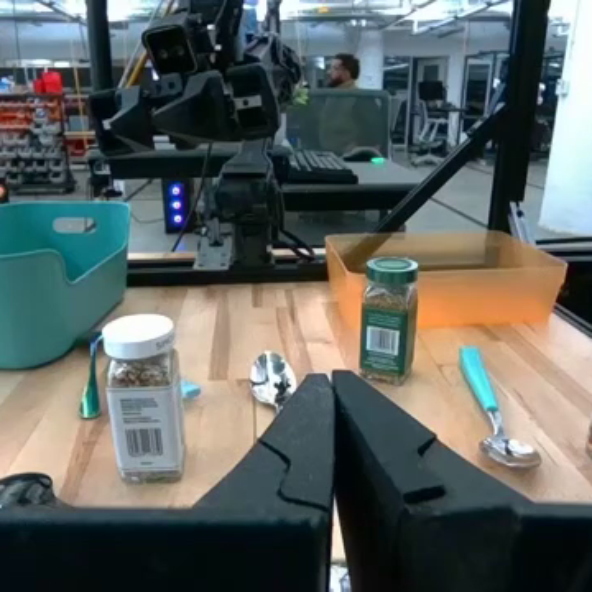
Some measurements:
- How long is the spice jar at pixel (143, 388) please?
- 111 mm
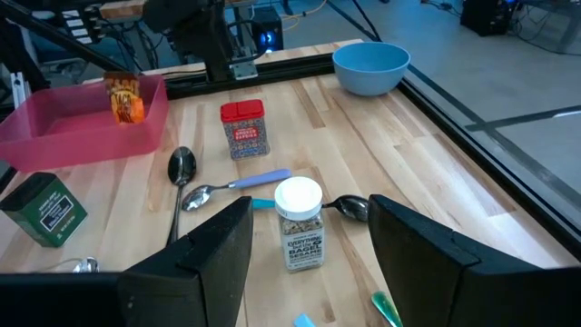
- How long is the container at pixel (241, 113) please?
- 89 mm
